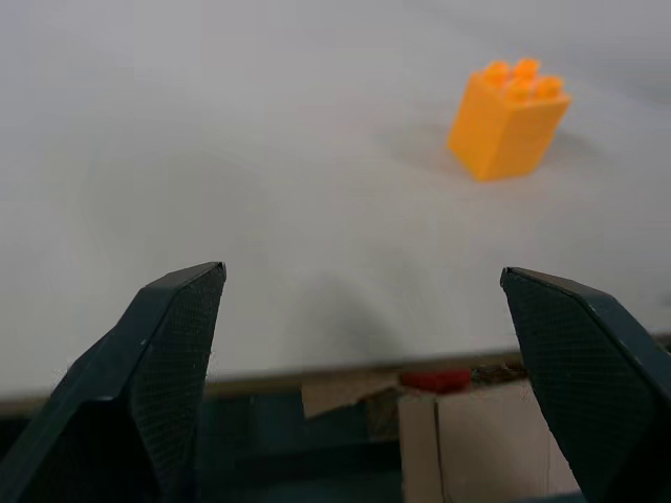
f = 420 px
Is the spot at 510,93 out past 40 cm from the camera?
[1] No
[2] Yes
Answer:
1
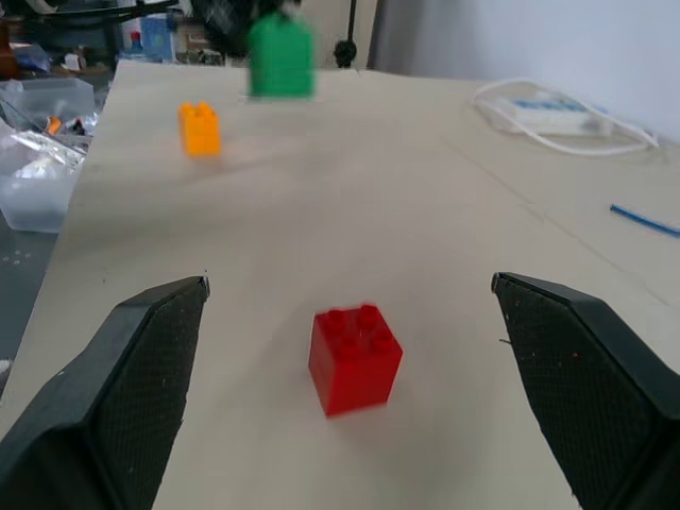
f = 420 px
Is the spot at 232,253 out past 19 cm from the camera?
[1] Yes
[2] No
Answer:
1
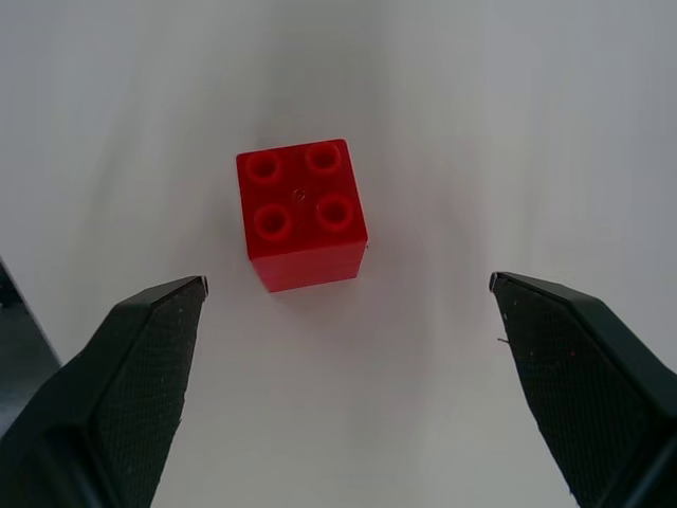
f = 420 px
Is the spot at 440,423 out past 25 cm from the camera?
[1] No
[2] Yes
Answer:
1
